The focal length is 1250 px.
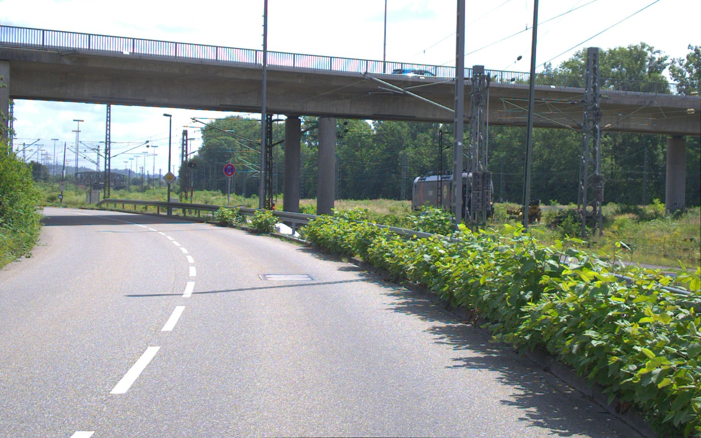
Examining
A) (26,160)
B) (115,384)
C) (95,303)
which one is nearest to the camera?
(115,384)

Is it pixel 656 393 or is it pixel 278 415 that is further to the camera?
pixel 278 415

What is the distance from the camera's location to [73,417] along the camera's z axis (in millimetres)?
8580

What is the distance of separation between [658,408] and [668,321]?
2.80 feet

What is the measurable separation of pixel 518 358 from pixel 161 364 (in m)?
3.27

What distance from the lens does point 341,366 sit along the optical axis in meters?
10.9

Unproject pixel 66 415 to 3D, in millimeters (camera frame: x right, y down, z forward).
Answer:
(-1942, 1381, 8634)

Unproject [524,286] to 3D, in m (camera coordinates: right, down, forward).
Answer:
(1.60, 0.65, 11.37)

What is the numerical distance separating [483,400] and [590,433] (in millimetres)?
1334

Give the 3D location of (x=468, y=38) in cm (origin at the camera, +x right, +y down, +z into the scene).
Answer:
(226, -330, 2360)

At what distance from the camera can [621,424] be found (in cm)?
830

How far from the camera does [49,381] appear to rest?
33.5 feet

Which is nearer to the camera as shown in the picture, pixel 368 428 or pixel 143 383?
pixel 368 428

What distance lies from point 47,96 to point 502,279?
5824cm

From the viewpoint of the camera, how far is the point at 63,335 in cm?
1336

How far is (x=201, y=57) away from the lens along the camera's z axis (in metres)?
65.4

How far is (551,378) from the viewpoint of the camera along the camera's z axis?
10322mm

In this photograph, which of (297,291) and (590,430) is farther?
(297,291)

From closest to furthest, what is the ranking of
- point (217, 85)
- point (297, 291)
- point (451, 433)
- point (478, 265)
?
point (451, 433) < point (478, 265) < point (297, 291) < point (217, 85)

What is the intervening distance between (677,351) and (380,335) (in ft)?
21.4

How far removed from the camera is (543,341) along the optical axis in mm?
10782

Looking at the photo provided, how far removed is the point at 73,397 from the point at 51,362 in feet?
6.77

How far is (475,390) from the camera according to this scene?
382 inches
